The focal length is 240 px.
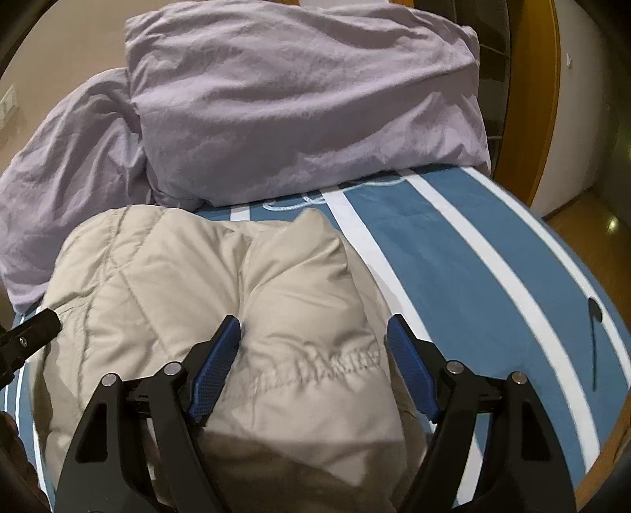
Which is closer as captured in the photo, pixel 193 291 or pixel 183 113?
pixel 193 291

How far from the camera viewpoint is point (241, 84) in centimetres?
23.5

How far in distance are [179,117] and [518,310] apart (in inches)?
17.90

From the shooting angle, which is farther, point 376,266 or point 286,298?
point 376,266

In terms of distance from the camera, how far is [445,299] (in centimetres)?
19.6

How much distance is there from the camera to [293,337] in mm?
99

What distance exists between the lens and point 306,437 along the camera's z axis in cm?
6.8

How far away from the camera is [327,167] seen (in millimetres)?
314

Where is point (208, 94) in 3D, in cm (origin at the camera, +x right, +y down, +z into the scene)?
(-13.5, -20.3, 23.7)

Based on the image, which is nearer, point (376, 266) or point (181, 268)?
point (181, 268)

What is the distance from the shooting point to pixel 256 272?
0.458 feet

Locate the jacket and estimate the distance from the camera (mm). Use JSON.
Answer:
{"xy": [158, 300], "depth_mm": 124}

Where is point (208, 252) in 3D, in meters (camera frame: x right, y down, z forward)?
(-0.072, -0.002, 0.156)

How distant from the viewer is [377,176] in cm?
33.7

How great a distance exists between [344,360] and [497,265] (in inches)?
8.70

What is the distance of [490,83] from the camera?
2.314 ft

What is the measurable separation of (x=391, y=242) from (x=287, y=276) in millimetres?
159

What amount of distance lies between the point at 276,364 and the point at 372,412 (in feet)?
0.141
